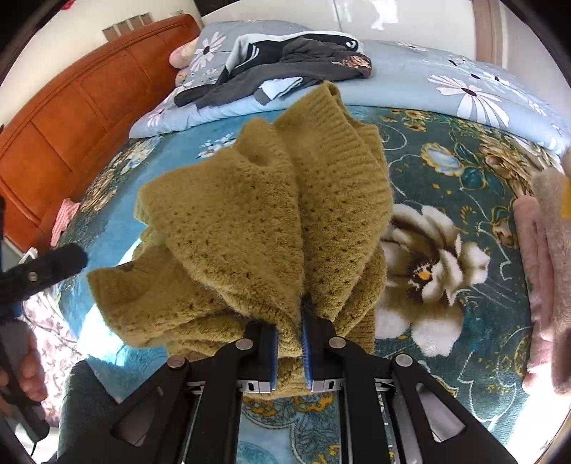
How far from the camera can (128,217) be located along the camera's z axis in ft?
1.279

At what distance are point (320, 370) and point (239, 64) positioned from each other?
79.7 cm

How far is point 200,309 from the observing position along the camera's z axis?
0.104 metres

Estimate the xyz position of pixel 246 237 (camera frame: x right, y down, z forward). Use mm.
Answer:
(-19, -4, 108)

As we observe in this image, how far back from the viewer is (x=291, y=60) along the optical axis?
1.286 ft

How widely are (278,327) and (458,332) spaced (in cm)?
17.0

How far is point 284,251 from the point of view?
0.110 m

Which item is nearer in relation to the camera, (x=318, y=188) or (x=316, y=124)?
(x=318, y=188)

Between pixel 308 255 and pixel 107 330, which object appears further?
pixel 107 330

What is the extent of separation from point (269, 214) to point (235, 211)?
0.018 meters

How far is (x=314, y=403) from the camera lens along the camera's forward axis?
0.151 metres

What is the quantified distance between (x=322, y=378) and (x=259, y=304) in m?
0.042

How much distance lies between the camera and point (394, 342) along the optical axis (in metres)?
0.157

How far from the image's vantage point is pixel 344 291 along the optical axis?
0.370 ft

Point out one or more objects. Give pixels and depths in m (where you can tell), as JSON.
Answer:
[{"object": "sweater", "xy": [249, 221], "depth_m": 0.112}, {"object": "wooden headboard", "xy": [71, 118]}]

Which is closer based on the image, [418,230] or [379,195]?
[379,195]

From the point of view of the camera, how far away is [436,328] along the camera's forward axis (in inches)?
5.85

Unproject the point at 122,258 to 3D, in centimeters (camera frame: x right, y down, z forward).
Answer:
(-29.7, 2.4, 32.1)
